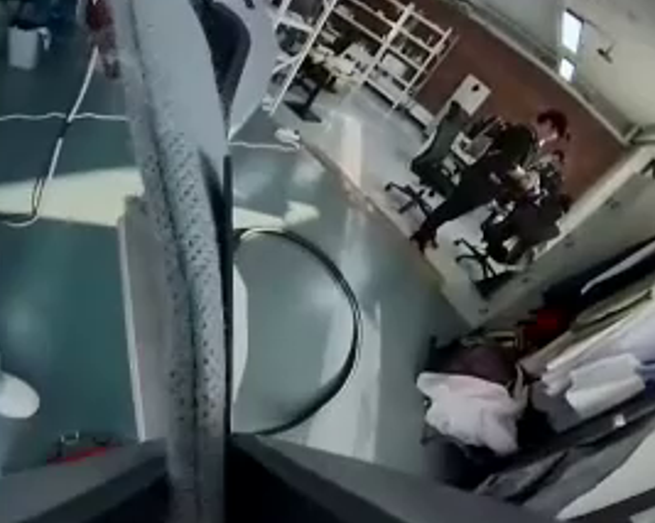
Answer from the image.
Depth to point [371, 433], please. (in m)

1.456

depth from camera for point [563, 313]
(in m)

1.690

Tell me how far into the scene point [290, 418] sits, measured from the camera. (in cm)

128.6

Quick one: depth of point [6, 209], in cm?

107.1

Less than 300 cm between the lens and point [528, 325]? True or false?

True

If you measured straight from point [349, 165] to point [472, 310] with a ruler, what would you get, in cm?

177.5

